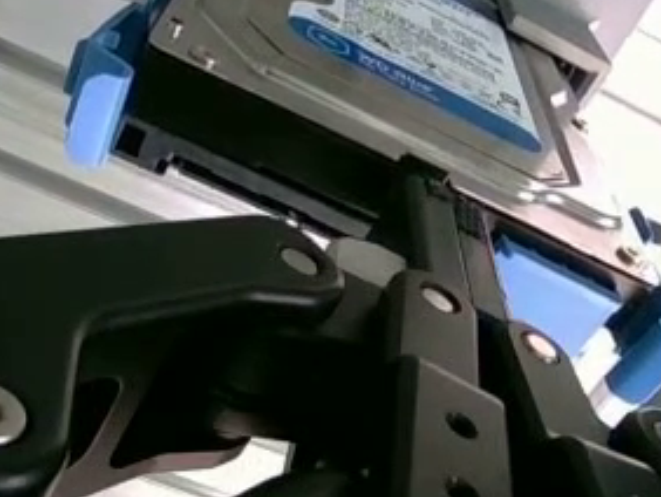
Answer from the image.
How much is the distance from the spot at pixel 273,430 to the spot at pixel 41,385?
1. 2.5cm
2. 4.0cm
2
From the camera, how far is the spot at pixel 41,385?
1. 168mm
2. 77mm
2
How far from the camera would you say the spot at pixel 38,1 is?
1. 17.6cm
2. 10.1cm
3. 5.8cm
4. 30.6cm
4
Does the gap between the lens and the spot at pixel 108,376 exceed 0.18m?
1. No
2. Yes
1
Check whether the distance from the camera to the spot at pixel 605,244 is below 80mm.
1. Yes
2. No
2
